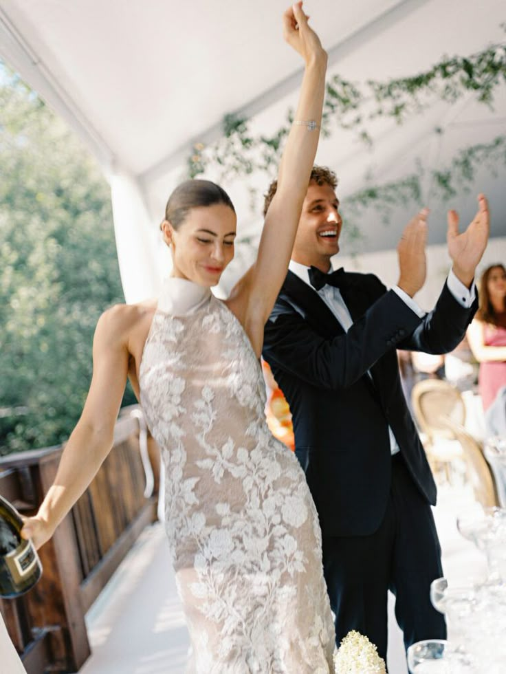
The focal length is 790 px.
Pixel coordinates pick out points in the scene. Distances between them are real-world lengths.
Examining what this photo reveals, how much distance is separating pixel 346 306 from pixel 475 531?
967mm

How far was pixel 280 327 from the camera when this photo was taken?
2.07m

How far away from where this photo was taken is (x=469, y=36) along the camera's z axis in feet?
12.5

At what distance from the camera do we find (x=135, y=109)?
3656 mm

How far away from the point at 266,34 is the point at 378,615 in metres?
2.49

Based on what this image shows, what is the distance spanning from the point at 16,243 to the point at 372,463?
46.6 feet

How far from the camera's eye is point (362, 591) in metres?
2.05

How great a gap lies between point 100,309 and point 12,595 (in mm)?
14193

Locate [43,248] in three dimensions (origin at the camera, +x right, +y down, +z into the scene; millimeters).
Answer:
(-4030, -1701, 15227)

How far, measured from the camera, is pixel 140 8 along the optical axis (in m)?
2.97

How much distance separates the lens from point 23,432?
15047mm

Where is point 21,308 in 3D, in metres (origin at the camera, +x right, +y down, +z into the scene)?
(-4.27, -0.53, 14.60)

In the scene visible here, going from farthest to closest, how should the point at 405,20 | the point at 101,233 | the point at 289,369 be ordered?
the point at 101,233
the point at 405,20
the point at 289,369

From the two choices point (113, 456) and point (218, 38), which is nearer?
point (218, 38)

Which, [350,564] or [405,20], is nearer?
[350,564]

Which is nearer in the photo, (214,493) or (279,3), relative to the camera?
(214,493)

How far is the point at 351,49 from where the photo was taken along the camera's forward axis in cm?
394

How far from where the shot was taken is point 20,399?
49.1 ft

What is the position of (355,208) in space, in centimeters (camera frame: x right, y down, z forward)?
(60, -76, 464)

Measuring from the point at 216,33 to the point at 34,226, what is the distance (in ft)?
41.2

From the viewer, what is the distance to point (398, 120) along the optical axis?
4.18 m

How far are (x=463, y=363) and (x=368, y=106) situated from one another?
302 cm

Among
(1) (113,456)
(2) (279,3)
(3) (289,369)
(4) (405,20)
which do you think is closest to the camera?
(3) (289,369)
